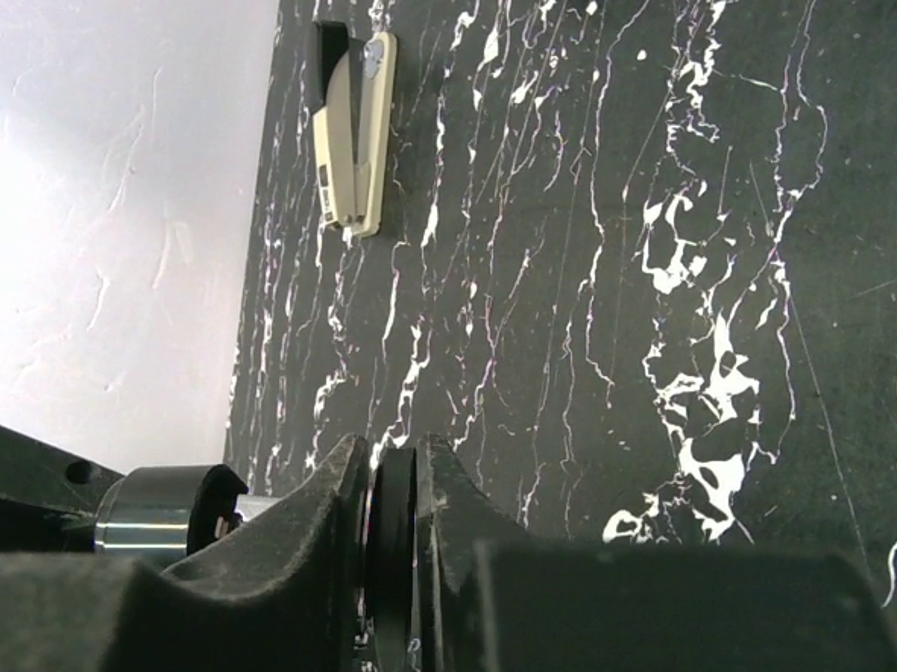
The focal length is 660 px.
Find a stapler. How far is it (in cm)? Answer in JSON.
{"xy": [354, 61], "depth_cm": 47.3}
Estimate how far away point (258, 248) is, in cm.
71.3
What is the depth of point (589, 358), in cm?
30.2
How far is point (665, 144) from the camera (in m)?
0.274
